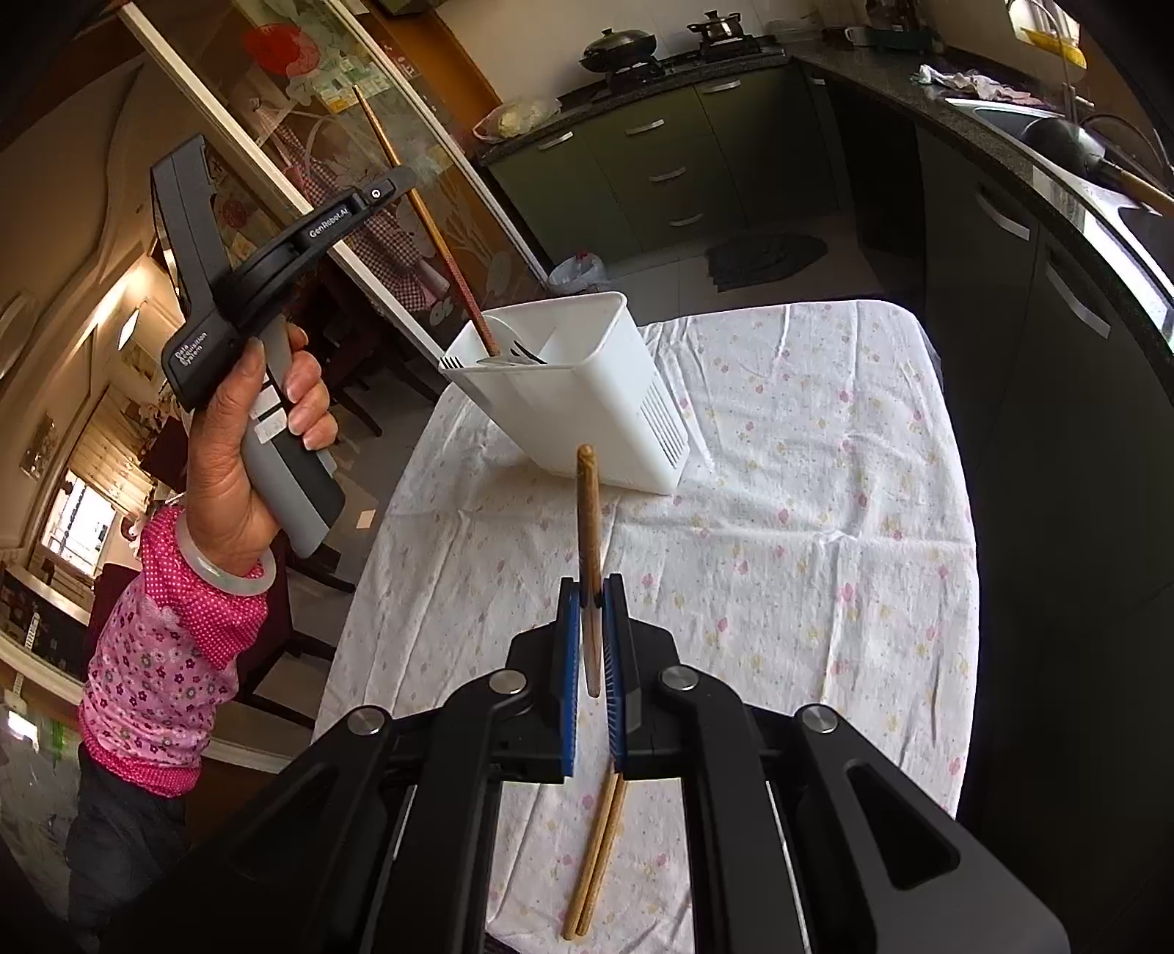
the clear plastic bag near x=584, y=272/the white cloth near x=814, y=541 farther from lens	The clear plastic bag.
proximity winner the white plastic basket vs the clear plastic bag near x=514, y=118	The white plastic basket.
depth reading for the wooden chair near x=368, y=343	67.3 inches.
